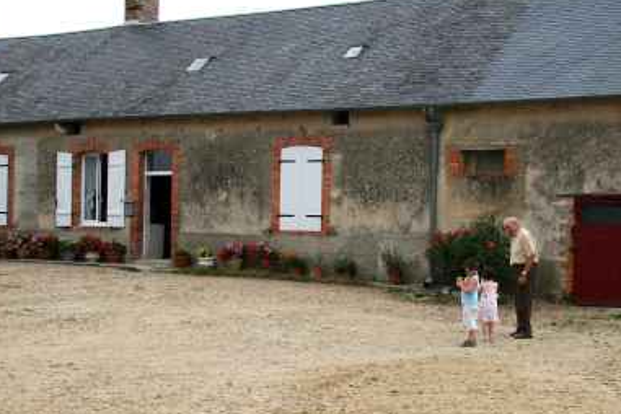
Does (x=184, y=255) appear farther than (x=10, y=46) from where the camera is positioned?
No

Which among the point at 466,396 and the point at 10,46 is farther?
the point at 10,46

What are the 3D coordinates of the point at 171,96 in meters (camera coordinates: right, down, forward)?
(-2.69, -2.15, 20.21)

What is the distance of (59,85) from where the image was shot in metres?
22.7

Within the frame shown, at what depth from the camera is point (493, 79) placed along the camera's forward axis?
1657 cm

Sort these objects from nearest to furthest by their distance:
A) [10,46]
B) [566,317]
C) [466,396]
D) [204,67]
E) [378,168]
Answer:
[466,396] → [566,317] → [378,168] → [204,67] → [10,46]

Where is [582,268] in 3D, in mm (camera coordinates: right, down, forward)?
(4173, 938, 15320)

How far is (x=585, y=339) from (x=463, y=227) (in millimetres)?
4967

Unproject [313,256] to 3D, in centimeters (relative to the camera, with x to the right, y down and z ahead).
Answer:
(6, 88, 1798)

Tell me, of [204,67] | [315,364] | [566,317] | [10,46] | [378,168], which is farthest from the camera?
[10,46]

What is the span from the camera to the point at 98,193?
20.9 m

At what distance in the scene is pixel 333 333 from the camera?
1146 cm

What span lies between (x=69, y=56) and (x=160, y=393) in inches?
692

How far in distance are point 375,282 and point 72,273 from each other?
209 inches

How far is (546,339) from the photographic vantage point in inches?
448

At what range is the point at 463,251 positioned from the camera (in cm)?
1535

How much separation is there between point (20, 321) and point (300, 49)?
974 cm

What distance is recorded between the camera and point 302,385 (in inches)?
321

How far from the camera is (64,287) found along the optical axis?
15.8 meters

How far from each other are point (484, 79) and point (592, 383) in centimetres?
906

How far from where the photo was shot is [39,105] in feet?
72.2

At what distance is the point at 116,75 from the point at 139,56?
885mm

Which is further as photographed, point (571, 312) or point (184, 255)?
point (184, 255)
